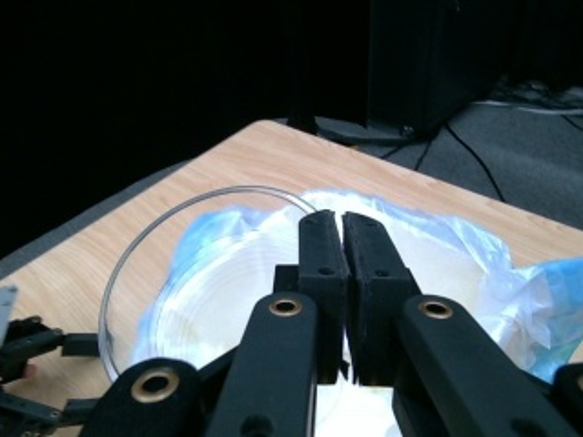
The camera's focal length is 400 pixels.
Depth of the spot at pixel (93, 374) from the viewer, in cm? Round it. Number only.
38
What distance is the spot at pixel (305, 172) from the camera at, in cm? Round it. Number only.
56
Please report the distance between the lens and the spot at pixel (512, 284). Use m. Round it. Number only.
0.19
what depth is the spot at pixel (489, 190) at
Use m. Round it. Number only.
1.41
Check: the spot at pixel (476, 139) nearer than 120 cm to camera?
no
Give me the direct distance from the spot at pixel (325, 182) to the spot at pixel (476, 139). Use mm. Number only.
1371
